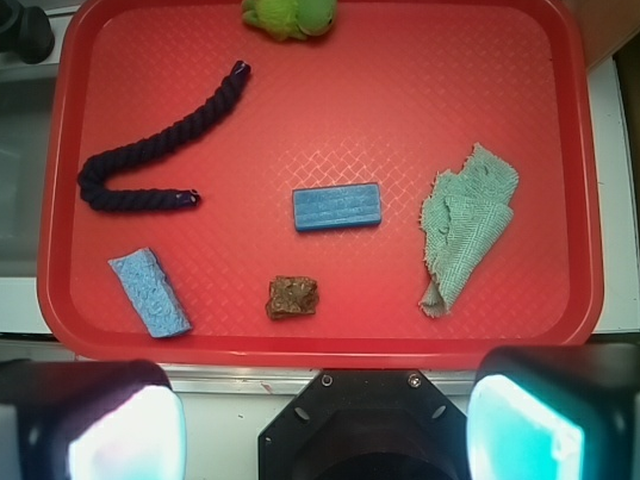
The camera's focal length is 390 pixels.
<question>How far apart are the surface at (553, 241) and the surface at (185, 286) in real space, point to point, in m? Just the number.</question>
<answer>0.281</answer>
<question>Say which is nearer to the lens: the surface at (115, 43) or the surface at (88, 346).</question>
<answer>surface at (88, 346)</answer>
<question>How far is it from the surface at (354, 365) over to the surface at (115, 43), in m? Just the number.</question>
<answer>0.326</answer>
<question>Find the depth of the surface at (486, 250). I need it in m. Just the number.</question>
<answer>0.275</answer>
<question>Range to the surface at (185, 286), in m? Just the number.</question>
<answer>0.294</answer>
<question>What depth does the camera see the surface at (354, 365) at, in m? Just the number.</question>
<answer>0.275</answer>
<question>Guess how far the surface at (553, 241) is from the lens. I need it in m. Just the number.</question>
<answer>0.294</answer>
